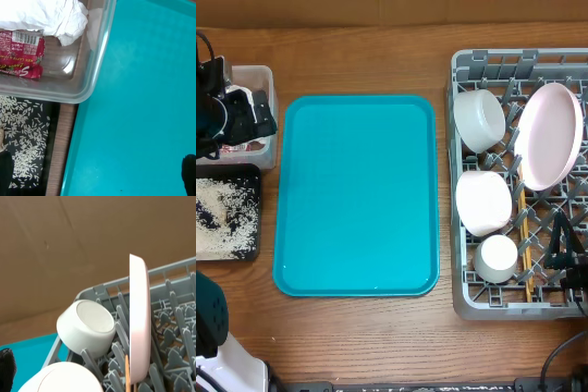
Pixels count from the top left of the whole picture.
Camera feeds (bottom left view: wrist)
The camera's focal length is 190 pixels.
required lateral move for the plate at 138,319: Right
side offset from the fingertips to the bowl at 87,325: Left 3 cm
the plate at 138,319 depth along approach from the gripper tips: 10 cm
fingertip plane to the bowl at 87,325: 21 cm
